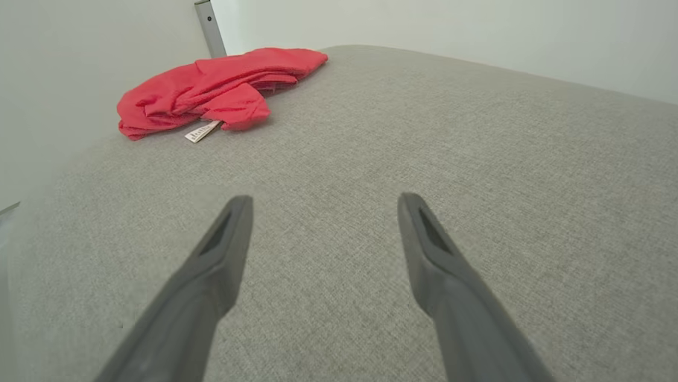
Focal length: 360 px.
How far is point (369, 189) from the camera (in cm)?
23.1
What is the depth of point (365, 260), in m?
0.186
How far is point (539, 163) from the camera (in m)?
0.220
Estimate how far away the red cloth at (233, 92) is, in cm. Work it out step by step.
True span ≈ 18.9 cm
Edge pixels: (119, 114), (297, 80)
Span in pixels = sqrt((297 - 119)^2 + (114 - 80)^2) = 181 px
Depth = focal length * true span / span in pixels = 360 * 18.9 / 181 = 37.6 cm
